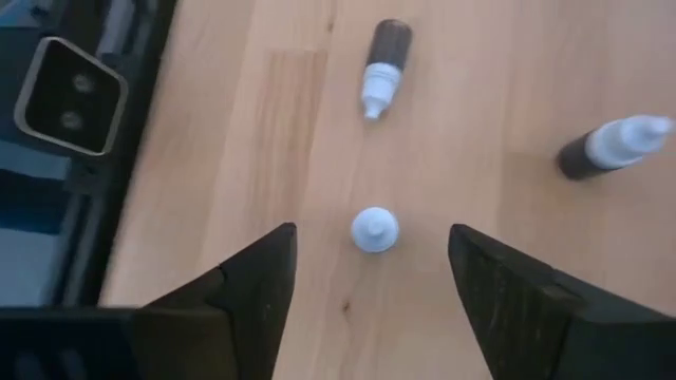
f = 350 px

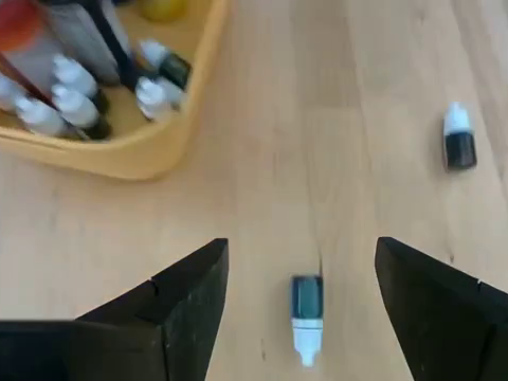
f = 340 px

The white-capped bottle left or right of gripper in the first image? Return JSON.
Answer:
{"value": "right"}
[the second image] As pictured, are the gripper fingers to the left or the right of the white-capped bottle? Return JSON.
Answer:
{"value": "right"}
